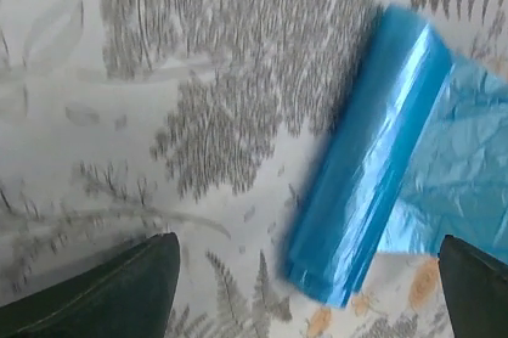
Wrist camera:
Teleop check — nudging the hand 1.1in forward, would it still be short of the roll? Answer: Yes.
How should I move, left or right, to get my gripper in line with the roll? Answer: Right, as far as I can tell.
